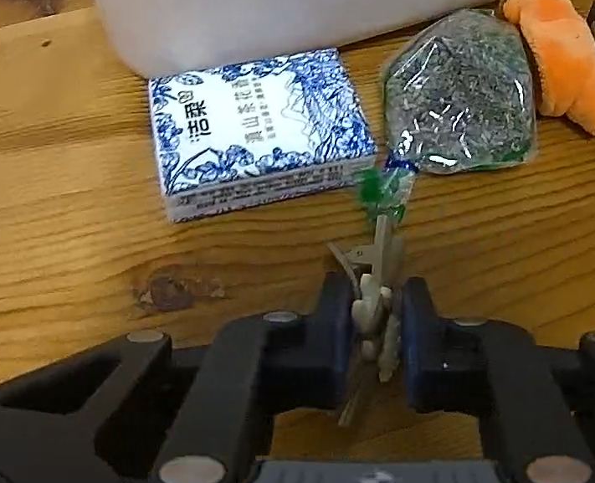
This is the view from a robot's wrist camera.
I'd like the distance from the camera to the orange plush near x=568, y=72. Approximately 18.5 centimeters.
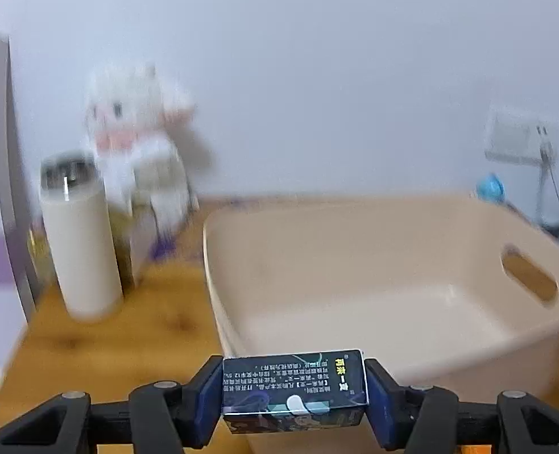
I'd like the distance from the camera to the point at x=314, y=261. Approximately 39.5 centimeters.
